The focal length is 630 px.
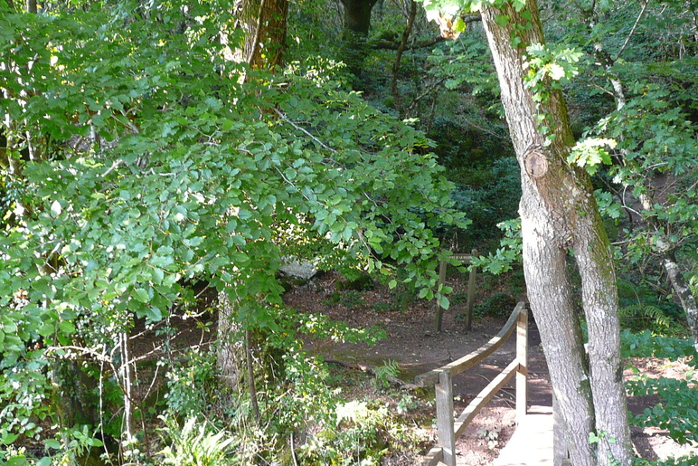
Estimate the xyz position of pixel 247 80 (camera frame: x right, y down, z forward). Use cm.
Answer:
(-63, -94, 387)

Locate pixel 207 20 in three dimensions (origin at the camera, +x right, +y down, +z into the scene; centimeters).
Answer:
(-94, -141, 414)

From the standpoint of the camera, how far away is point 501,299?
1171cm

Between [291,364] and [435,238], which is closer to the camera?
[435,238]

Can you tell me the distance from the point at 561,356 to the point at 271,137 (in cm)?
228

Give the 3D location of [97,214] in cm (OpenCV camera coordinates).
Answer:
(-106, -8, 260)

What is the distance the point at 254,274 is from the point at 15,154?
7.09ft

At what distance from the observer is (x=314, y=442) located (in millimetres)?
6131

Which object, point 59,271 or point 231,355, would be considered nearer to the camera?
point 59,271

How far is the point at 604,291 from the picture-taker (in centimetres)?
369

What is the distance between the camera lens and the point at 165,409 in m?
6.61

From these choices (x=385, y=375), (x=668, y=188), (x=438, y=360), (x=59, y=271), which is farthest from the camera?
(x=438, y=360)

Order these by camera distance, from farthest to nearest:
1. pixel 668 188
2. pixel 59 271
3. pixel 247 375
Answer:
1. pixel 247 375
2. pixel 668 188
3. pixel 59 271

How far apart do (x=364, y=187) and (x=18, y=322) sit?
1.73 metres

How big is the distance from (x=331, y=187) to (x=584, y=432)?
243 cm

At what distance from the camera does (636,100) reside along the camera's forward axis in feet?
12.1

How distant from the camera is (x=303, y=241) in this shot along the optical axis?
17.1 ft

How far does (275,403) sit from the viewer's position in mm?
6005

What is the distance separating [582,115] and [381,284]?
5.54m

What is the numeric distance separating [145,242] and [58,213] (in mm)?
572

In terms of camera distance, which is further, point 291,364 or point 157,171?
point 291,364

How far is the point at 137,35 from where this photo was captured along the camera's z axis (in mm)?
3608

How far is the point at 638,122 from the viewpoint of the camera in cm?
369
